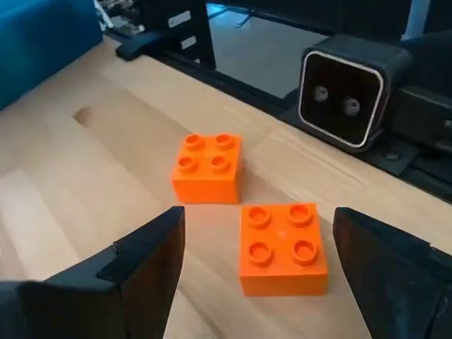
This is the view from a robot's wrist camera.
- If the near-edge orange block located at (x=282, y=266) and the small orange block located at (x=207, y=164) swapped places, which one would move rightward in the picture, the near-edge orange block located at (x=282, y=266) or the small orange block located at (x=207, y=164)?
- The small orange block
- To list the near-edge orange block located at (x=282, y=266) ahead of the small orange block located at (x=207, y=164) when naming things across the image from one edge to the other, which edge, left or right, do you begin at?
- Right
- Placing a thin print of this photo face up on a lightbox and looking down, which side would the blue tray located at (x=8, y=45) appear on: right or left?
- Left
